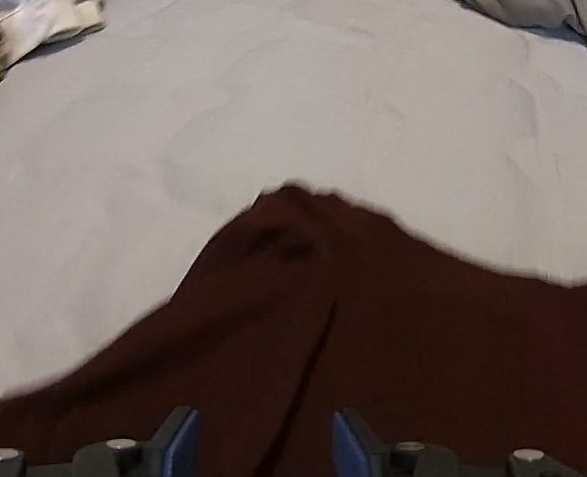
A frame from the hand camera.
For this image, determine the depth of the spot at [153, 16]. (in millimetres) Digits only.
496

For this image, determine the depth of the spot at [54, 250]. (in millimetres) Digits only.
289

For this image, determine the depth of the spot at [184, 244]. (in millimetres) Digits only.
284

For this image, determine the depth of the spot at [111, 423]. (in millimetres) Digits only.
196

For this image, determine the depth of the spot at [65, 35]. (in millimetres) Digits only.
485

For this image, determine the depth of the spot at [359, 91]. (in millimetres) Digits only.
373

